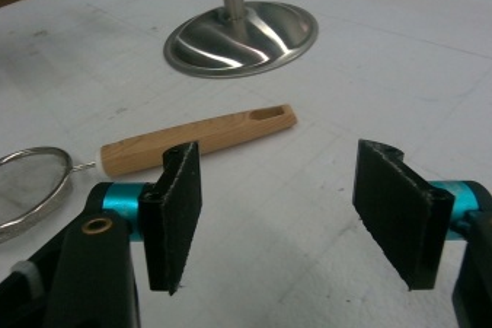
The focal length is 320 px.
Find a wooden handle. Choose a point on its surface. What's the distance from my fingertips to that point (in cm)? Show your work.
Where the fingertips would meet: pixel (270, 171), depth ≈ 11.2 cm
Wooden handle: pixel (133, 155), depth ≈ 18.2 cm
Ahead = object depth - fingertip depth = 18.2 - 11.2 = 7.0 cm
Right of the fingertips ≈ -7.4 cm
Down from the fingertips ≈ -0.5 cm
Distance = √(ahead² + right² + down²) = √(7.0² + (-7.4)² + (-0.5)²) = 10.2 cm
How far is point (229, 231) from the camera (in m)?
0.159
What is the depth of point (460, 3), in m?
0.289
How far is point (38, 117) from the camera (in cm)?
25.7
